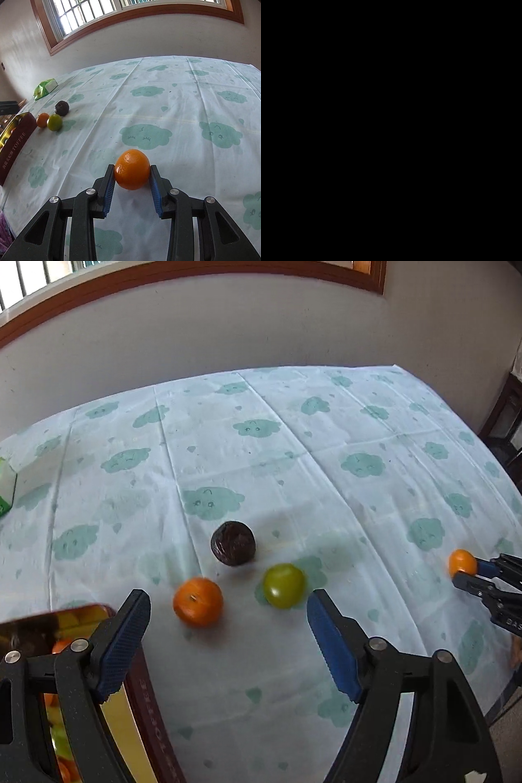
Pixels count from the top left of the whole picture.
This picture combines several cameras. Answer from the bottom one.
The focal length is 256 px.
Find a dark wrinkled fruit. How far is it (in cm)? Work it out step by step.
Location: (233, 543)
Opposite edges: (225, 522), (240, 565)
Span in the image = sqrt((240 - 225)^2 + (565 - 522)^2) = 46 px
Real span: about 3.9 cm
Distance from the camera = focal length * real span / span in the image = 256 * 3.9 / 46 = 21.7 cm
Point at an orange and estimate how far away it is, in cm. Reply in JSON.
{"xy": [198, 602], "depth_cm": 18.3}
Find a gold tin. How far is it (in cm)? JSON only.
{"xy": [24, 642], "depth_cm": 15.9}
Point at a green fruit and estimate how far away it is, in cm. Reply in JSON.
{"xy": [284, 585], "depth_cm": 18.7}
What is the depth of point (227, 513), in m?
0.262
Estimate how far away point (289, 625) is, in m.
0.197
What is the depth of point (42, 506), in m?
0.284
